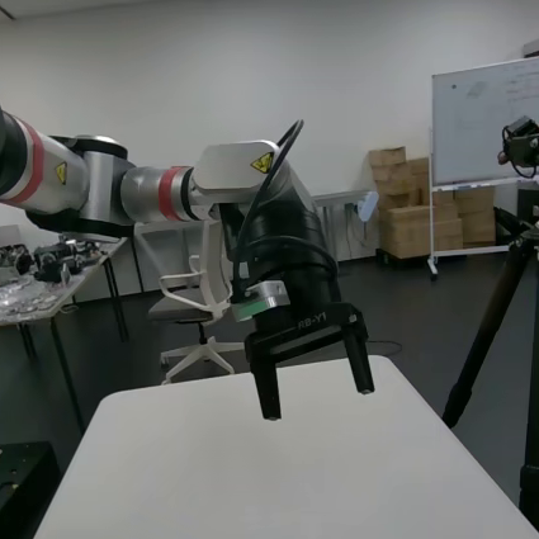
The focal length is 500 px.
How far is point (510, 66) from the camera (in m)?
4.028
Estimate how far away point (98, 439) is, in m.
1.065
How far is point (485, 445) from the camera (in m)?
2.183
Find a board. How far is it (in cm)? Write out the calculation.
Location: (469, 118)
Opposite edges: (493, 66), (504, 178)
Size in the image = √((504 - 493)² + (178 - 66)²) = 113 px
Real size ≈ 90.5 cm
Distance = focal length · real size / size in the image = 500 · 90.5 / 113 = 400.4 cm
